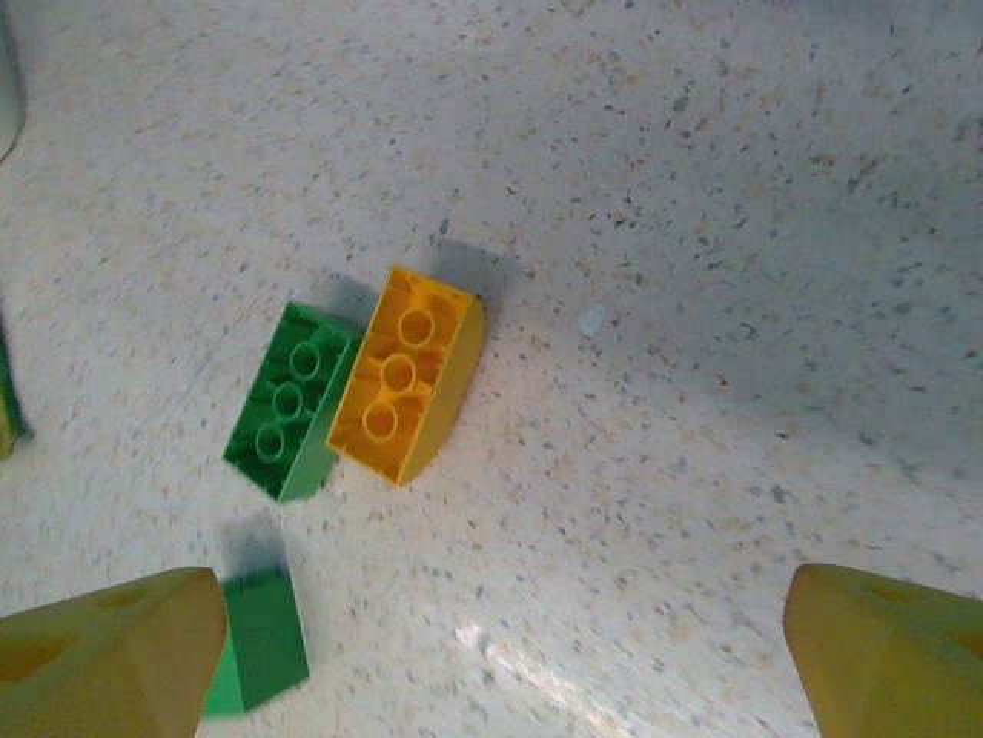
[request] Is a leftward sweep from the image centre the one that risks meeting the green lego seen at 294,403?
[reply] yes
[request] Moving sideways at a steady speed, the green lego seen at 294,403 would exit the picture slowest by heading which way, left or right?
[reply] right
